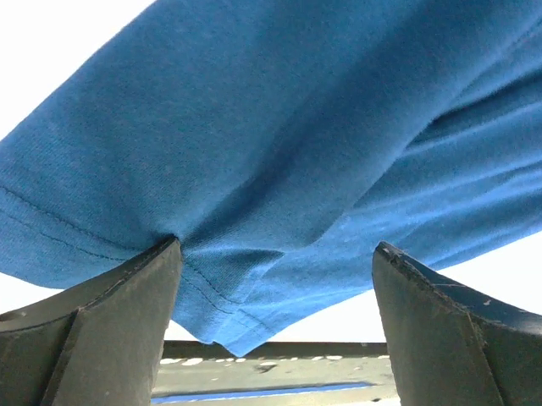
[INFO] dist the spot at <476, 368> to the spot at <181, 52> (centimetres): 10.0
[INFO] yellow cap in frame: false
[INFO] navy blue t-shirt (x, y): <314, 127>
[INFO] measured depth of the spot at <6, 337> (centimetres): 5.5
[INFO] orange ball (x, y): orange ball not found
